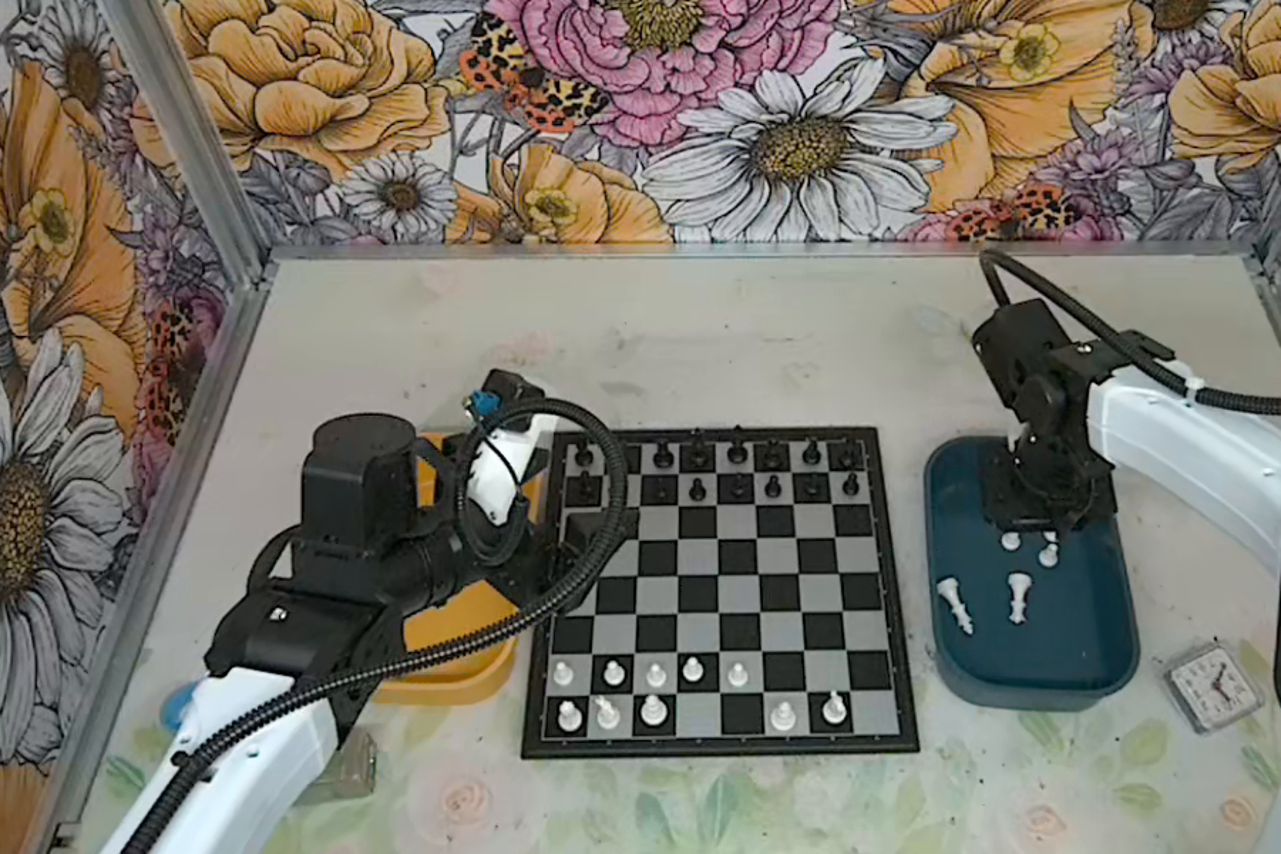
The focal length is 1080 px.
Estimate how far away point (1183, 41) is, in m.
1.072
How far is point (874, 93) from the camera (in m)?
1.118
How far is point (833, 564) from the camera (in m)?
0.966
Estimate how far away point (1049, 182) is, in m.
1.214
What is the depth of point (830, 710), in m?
0.866
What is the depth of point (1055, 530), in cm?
85.6
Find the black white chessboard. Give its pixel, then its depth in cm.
(749, 608), 93.6 cm
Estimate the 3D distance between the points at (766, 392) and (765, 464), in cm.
11.4
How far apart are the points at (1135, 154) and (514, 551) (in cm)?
86.3
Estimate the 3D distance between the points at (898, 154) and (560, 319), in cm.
41.1
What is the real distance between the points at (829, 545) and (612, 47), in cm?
52.7
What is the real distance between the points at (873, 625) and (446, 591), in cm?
40.6
